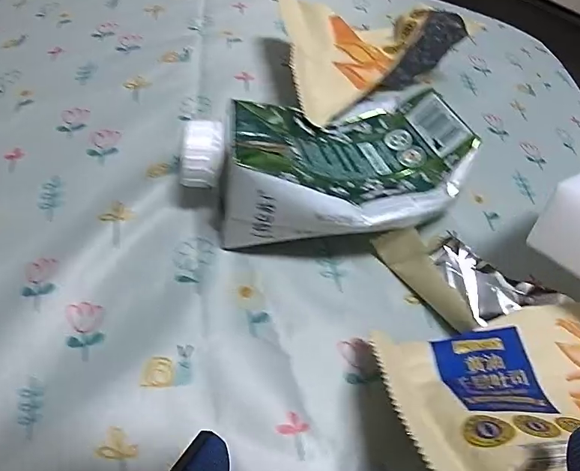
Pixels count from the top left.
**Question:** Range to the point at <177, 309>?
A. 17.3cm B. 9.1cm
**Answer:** A

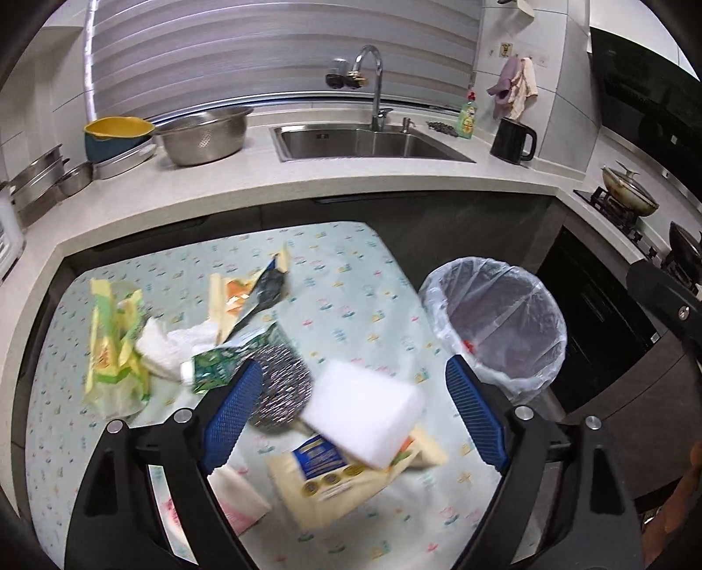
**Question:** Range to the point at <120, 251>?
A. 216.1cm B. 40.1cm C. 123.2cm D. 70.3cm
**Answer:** B

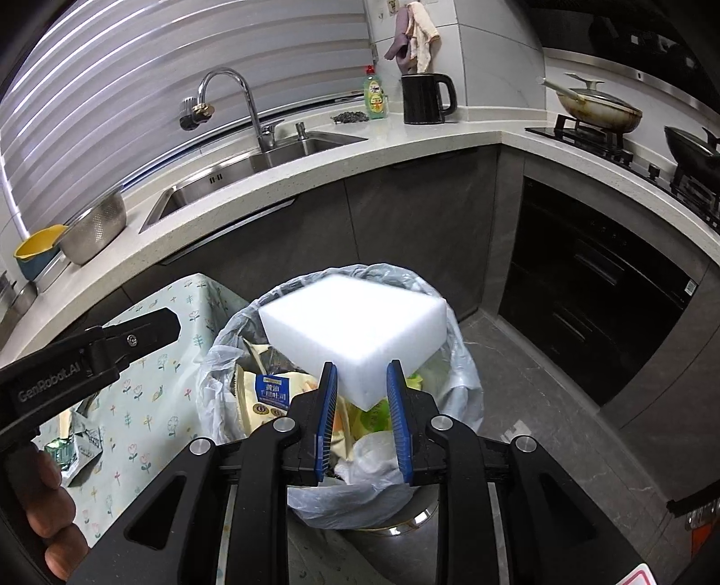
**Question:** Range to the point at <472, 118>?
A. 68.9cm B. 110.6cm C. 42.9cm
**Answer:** A

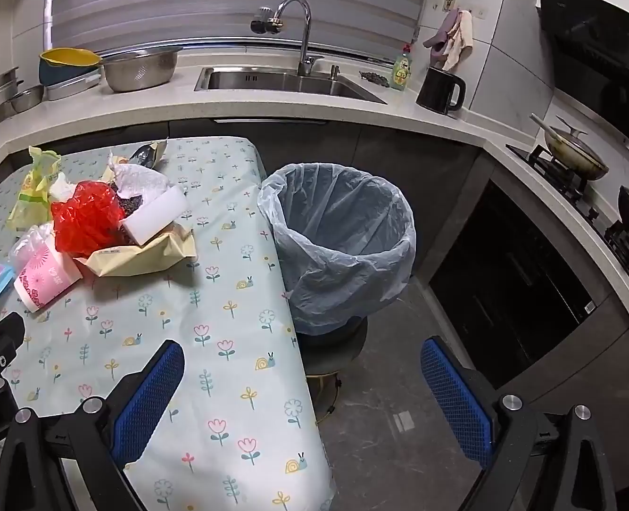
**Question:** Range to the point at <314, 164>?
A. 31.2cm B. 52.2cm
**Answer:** B

